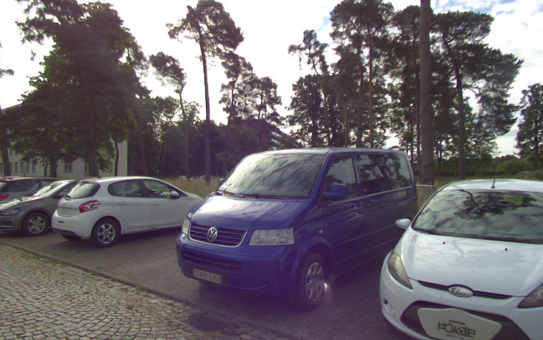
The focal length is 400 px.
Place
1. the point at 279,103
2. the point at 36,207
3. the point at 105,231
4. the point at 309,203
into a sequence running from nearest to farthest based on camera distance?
the point at 309,203 < the point at 105,231 < the point at 36,207 < the point at 279,103

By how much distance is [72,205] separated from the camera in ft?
27.1

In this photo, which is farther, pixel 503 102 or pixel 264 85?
pixel 264 85

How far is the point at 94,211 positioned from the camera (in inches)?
322

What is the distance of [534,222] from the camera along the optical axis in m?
5.02

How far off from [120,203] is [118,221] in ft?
1.25

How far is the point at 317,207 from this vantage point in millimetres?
4726

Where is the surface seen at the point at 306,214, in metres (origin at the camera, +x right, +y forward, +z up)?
(0.38, 4.57, -0.49)

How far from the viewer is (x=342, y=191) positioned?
4.89 m

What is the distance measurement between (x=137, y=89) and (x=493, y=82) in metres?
35.5

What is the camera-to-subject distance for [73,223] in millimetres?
8027

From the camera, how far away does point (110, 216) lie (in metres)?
8.36

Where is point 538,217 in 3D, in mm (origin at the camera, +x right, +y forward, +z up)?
(3544, 5646, -604)

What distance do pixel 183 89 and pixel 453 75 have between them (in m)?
35.5

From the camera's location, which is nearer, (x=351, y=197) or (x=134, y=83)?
(x=351, y=197)

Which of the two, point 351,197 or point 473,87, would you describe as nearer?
point 351,197

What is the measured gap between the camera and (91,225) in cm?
803

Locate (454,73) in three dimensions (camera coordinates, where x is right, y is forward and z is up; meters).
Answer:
(21.10, 48.17, 10.91)

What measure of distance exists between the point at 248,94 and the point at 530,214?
61.8m

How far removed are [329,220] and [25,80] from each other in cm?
5164

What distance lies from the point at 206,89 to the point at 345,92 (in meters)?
17.7

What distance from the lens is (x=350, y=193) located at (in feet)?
16.1

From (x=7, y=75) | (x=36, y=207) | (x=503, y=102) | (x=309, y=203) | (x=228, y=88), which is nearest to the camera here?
(x=309, y=203)
